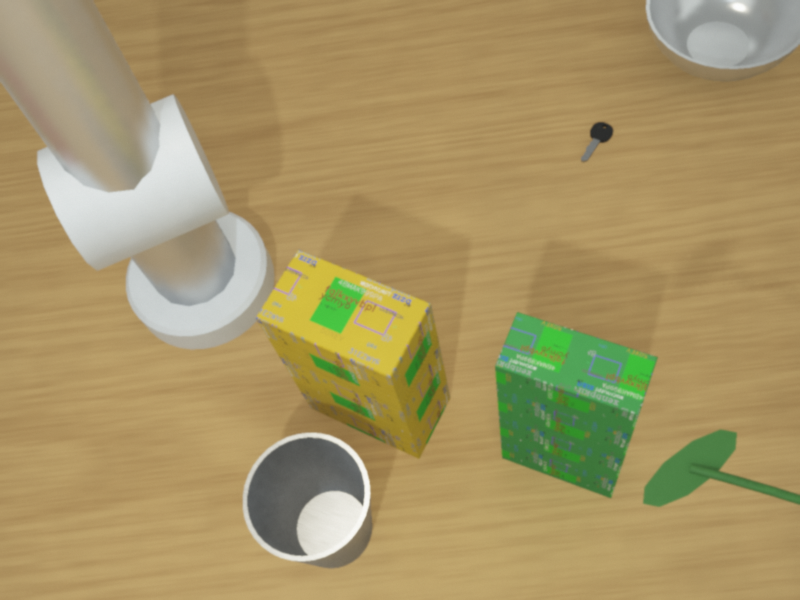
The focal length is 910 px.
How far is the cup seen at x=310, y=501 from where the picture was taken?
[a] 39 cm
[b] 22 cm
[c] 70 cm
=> c
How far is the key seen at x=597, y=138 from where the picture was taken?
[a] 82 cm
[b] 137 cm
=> a
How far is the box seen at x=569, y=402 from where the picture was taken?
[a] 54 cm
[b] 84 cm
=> a
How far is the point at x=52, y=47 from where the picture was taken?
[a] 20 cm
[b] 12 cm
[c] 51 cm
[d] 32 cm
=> c
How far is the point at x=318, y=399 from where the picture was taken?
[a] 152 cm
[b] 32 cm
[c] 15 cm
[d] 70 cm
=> d
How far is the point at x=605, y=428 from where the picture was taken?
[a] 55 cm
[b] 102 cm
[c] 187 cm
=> a
